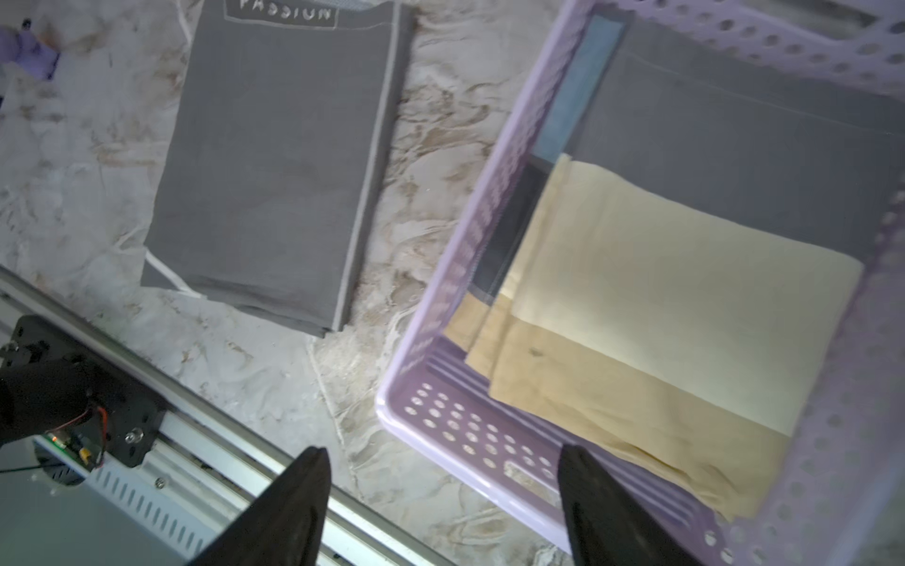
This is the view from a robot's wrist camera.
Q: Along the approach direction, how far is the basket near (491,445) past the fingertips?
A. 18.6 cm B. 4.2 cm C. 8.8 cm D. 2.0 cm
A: C.
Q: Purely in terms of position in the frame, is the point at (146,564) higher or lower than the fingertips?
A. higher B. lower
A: B.
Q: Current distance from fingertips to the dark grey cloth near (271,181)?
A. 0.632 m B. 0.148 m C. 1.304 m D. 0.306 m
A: D.
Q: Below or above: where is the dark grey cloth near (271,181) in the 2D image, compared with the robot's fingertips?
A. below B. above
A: B.
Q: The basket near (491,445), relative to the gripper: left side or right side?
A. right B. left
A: A.
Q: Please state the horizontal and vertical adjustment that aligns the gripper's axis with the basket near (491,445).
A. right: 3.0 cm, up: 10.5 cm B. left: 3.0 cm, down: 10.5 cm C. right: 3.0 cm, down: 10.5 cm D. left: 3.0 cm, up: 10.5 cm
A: C.
